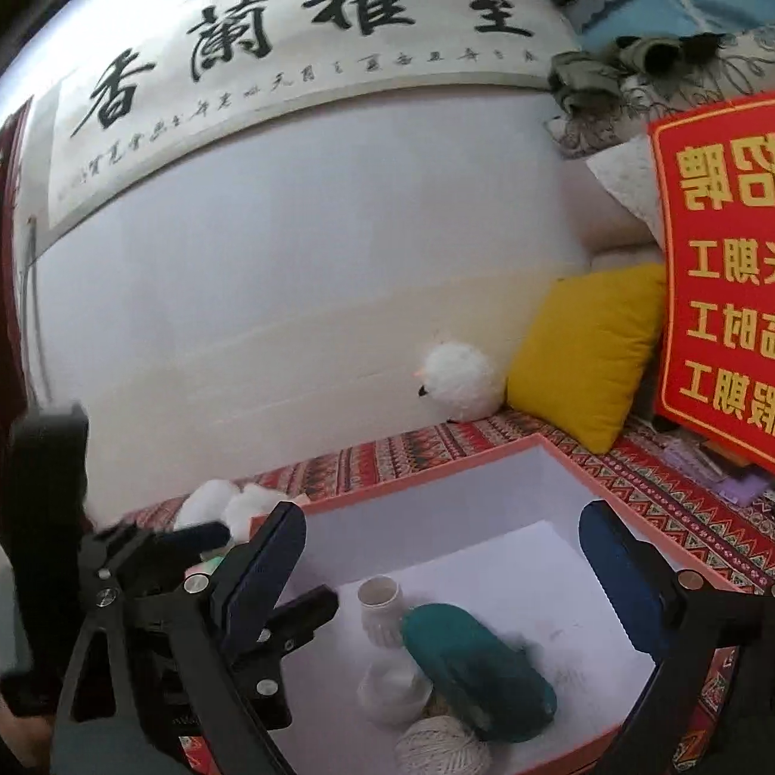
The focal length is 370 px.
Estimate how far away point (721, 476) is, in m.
0.40
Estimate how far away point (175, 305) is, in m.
0.70
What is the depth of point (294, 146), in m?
0.67
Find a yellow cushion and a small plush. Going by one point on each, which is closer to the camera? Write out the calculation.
Yellow cushion: at (586, 348), depth ≈ 64.9 cm
Small plush: at (457, 375), depth ≈ 78.1 cm
Compare the depths: 64.9 < 78.1
Answer: yellow cushion
